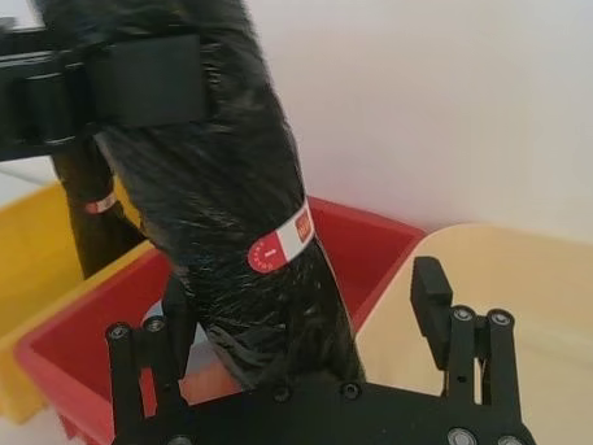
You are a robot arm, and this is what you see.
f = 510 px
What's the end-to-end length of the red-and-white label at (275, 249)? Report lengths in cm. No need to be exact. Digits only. 2
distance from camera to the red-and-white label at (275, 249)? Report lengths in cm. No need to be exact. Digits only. 13
